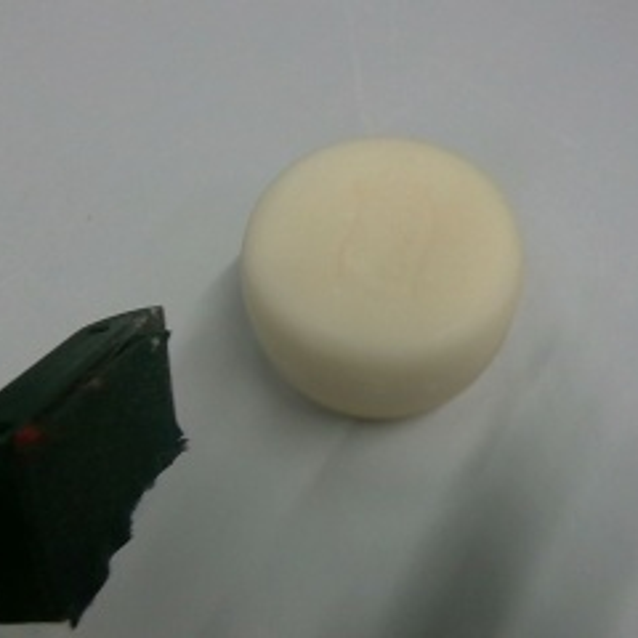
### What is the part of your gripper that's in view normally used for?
Gripping and holding objects

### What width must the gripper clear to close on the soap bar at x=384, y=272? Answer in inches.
2.4 inches

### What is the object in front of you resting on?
A plain pale grey surface

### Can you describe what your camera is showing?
A smooth, round, cream-coloured object with rounded edges sits on a pale grey surface, with a ragged-edged dark green gripper finger at the left.

